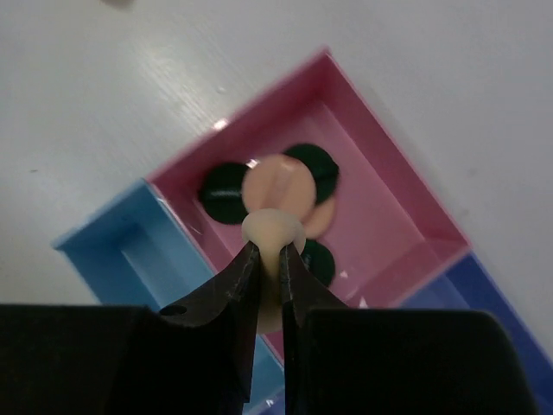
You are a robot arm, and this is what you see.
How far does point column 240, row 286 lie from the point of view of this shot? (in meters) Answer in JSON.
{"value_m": 0.092}
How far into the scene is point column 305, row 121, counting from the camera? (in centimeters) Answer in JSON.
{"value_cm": 29.1}
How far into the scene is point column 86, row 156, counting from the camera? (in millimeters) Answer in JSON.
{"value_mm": 292}
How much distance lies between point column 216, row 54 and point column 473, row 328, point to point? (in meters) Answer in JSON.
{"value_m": 0.310}
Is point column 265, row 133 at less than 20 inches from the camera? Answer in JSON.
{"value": true}
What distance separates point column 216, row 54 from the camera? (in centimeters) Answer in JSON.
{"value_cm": 29.6}
